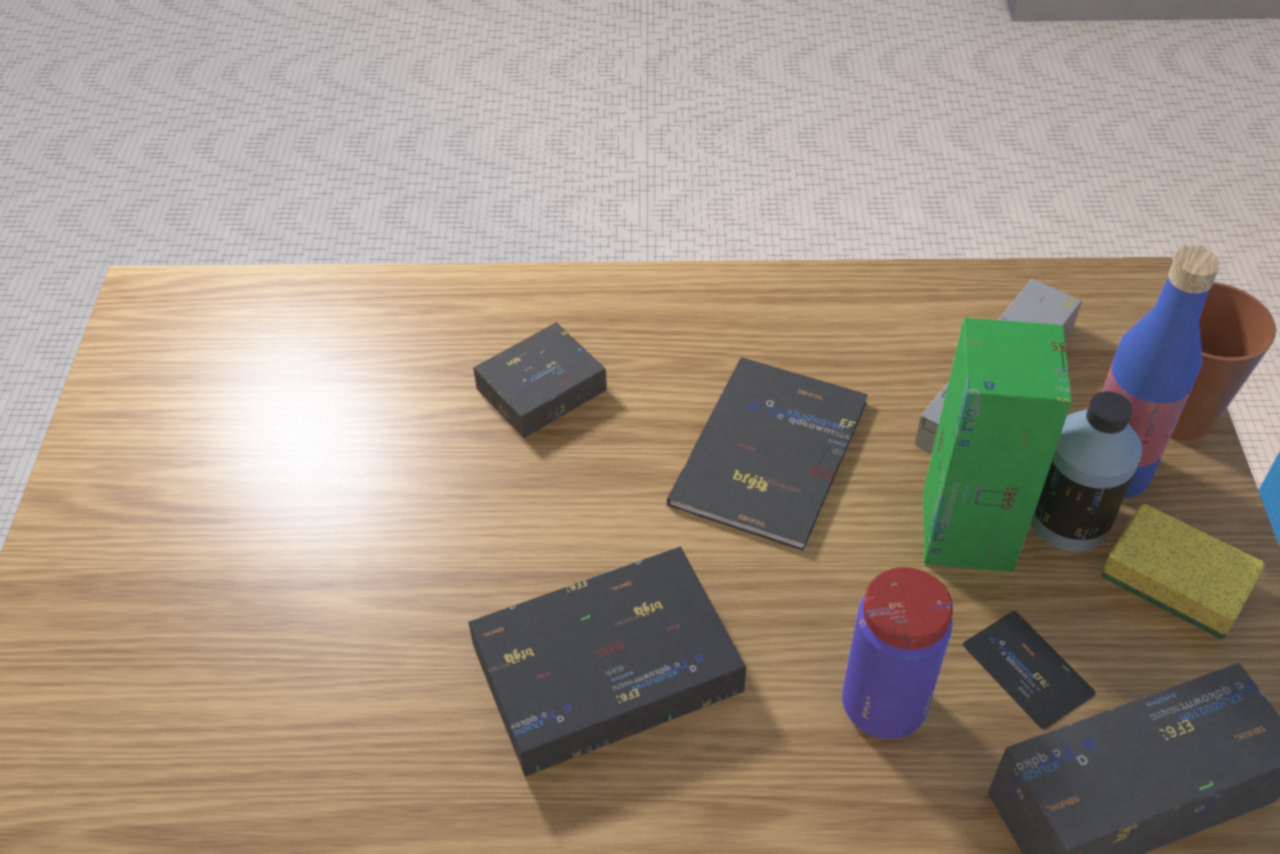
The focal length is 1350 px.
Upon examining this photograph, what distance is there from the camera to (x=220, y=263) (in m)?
2.53

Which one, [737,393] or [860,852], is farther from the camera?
[737,393]

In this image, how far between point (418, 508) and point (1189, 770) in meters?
0.60

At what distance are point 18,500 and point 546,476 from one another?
55.23 inches

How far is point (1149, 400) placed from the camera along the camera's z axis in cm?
100.8

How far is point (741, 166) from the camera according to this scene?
269.9 cm

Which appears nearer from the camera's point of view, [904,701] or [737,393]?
[904,701]

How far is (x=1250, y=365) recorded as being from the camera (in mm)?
1054

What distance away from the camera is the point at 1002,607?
40.53 inches

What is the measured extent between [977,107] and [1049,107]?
149 mm

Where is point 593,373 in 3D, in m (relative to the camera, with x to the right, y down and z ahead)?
(-0.040, -0.046, 1.155)

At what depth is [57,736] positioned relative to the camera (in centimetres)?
97.0

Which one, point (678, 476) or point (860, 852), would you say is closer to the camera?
point (860, 852)

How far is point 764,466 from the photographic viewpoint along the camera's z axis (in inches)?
43.68

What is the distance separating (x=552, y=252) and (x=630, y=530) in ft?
5.00

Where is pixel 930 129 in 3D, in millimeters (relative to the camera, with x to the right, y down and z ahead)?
(595, -609, 2767)

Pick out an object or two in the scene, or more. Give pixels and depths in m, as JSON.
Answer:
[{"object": "bottle", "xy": [1088, 475], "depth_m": 0.994}]

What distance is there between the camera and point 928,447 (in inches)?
44.33
